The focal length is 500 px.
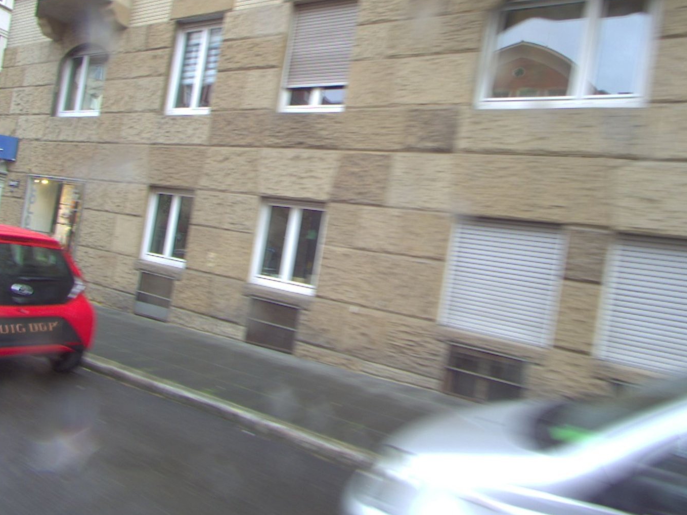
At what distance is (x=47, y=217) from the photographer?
1290 centimetres

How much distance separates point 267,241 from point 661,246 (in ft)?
18.3

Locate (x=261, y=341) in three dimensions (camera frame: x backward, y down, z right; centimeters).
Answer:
(-824, 131, -132)

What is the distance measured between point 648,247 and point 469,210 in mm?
2066

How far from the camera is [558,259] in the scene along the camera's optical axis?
19.4ft

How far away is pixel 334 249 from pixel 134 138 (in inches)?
214

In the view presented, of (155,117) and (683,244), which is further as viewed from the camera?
(155,117)

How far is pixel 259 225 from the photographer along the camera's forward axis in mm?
8498

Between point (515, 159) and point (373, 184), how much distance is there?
1993mm

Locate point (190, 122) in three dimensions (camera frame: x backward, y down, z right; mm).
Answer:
(-9483, -2390, -2817)

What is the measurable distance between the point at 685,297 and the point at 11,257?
7321 millimetres

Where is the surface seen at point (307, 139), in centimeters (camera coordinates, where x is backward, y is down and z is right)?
(-797, -177, -55)

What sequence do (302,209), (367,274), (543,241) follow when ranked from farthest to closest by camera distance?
(302,209) > (367,274) > (543,241)

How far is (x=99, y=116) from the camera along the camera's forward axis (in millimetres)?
11079

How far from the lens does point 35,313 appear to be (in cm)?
498

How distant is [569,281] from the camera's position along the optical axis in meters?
5.72

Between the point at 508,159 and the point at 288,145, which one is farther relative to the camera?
the point at 288,145

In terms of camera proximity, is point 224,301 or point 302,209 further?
point 224,301

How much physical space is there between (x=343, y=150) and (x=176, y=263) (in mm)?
4048

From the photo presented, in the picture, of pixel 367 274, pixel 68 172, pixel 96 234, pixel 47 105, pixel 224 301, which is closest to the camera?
pixel 367 274

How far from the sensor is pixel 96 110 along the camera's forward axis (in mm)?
11521

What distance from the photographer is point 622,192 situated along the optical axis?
548 cm

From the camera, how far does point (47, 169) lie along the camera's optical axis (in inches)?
475
